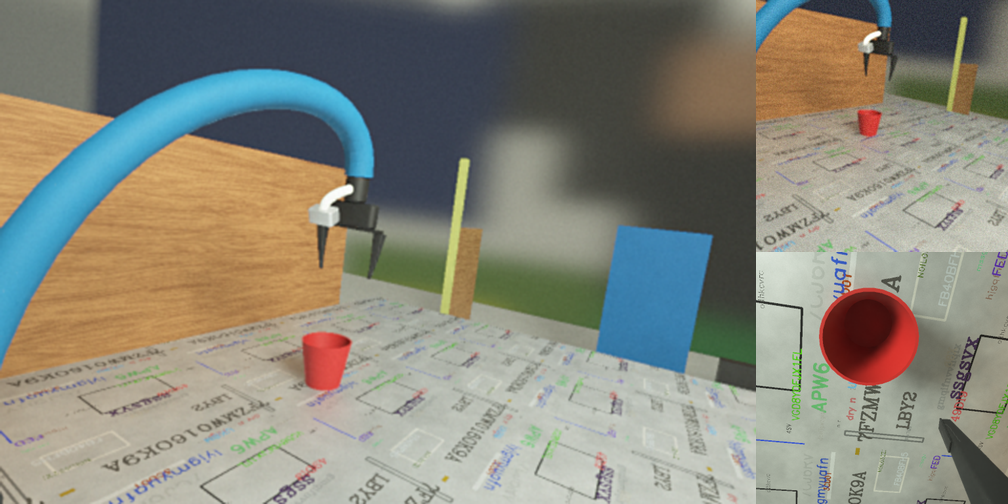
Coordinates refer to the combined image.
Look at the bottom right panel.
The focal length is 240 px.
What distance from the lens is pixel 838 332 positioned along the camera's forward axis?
0.258m

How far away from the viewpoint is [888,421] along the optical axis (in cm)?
34.4

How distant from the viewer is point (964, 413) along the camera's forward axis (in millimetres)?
348

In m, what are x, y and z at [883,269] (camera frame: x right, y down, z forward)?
(0.001, -0.121, 0.263)

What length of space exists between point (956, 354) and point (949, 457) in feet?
0.571

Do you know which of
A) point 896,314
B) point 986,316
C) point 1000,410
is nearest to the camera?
point 896,314

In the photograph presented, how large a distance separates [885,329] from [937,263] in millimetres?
93

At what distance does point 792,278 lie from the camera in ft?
0.854

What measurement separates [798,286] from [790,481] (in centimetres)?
29.6

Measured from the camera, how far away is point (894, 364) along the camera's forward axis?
0.241 metres

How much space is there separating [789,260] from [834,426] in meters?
0.218

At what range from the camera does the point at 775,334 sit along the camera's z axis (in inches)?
11.17

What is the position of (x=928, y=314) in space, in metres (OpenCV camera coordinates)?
(0.056, -0.077, 0.286)

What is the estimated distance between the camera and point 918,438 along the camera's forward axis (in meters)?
0.361

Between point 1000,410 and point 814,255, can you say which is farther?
point 1000,410

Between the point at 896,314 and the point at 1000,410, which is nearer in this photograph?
the point at 896,314

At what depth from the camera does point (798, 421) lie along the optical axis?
33.4 centimetres

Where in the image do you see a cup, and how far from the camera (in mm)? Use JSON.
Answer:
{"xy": [869, 336], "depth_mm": 288}
